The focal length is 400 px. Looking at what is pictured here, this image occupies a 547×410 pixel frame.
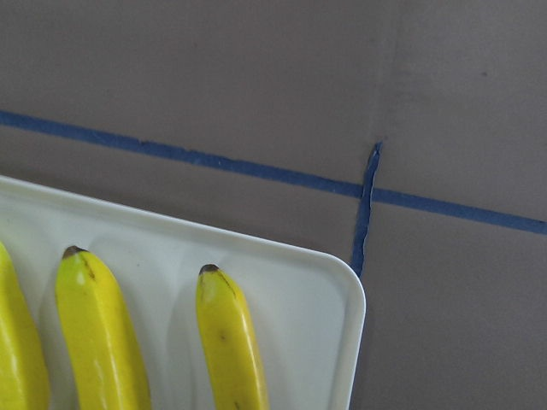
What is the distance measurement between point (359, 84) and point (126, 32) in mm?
177

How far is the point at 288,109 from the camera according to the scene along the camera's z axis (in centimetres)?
29.4

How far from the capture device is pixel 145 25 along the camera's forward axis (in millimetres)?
293

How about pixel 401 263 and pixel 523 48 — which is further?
pixel 523 48

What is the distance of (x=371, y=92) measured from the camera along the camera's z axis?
0.301 metres

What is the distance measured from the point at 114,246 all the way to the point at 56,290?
1.77 inches

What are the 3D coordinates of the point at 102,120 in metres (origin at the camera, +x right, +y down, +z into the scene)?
(-0.121, -0.062, 0.282)

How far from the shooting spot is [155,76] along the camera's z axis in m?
0.289

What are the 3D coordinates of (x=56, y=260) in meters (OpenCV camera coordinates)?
(-0.146, 0.036, 0.267)

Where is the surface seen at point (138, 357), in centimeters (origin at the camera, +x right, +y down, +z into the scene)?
(-8.5, 9.4, 24.7)

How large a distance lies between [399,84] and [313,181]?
10.2 cm

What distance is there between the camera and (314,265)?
275 millimetres

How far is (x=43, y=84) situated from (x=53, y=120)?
0.028m

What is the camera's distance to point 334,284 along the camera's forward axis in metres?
0.275

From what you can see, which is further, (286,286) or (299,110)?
(299,110)

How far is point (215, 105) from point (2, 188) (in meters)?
0.155

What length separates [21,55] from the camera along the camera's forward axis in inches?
11.14

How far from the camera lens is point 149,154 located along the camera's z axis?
28.2 cm

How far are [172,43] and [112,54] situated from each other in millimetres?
44

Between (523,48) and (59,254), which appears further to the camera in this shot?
(523,48)

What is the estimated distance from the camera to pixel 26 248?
0.266 metres
